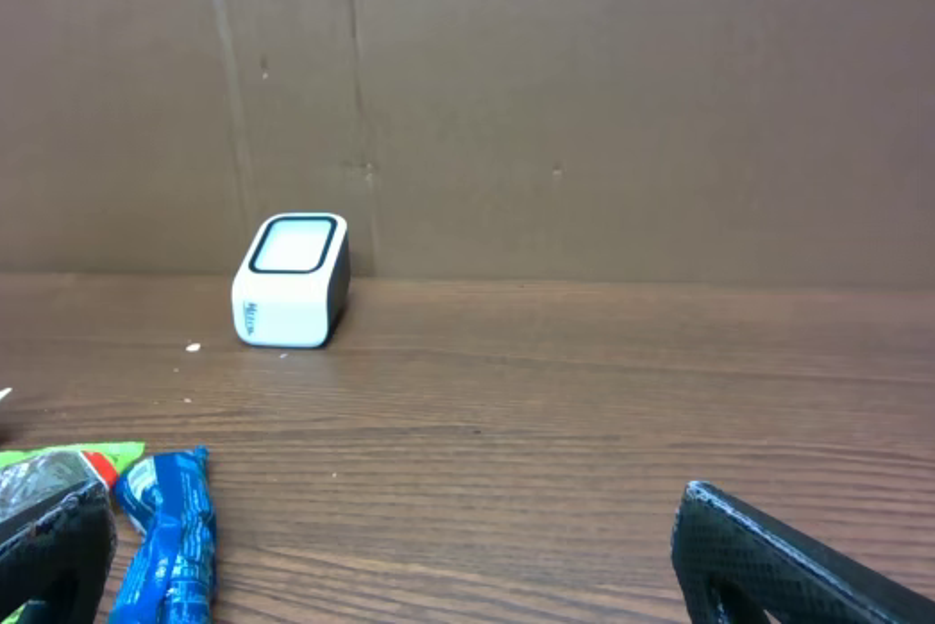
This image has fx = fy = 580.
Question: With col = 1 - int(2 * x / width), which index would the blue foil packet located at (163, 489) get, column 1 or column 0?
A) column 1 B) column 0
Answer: A) column 1

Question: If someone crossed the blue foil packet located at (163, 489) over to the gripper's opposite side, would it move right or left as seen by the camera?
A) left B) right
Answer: B) right

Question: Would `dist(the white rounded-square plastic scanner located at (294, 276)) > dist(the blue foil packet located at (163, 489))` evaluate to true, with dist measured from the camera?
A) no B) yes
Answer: B) yes

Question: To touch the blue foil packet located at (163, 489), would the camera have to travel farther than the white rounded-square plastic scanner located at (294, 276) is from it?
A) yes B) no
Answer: B) no

